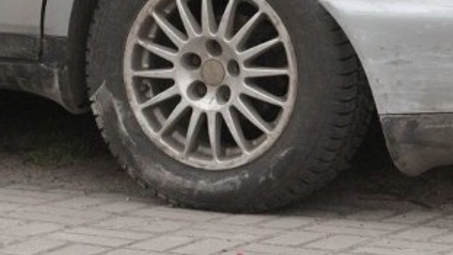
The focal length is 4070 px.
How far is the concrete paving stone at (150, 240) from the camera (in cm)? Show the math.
Edges: (120, 244), (195, 240)
Physical span ≈ 19.0 cm
Apparent span = √((195 − 120)² + (244 − 240)²) = 75 px
Distance from the camera = focal length × physical span / apparent span = 4070 × 19.0 / 75 = 1031.1 cm
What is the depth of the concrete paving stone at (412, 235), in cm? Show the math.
Edges: (387, 237), (443, 234)
Physical span ≈ 14.4 cm
Apparent span = √((443 − 387)² + (237 − 234)²) = 56 px
Distance from the camera = focal length × physical span / apparent span = 4070 × 14.4 / 56 = 1046.6 cm
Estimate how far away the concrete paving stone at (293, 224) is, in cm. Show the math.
Edges: (259, 221), (321, 221)
Physical span ≈ 16.2 cm
Apparent span = 321 − 259 = 62 px
Distance from the camera = focal length × physical span / apparent span = 4070 × 16.2 / 62 = 1063.5 cm
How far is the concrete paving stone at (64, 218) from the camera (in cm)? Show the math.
Edges: (0, 208), (116, 218)
Physical span ≈ 32.2 cm
Apparent span = √((116 − 0)² + (218 − 208)²) = 116 px
Distance from the camera = focal length × physical span / apparent span = 4070 × 32.2 / 116 = 1129.8 cm
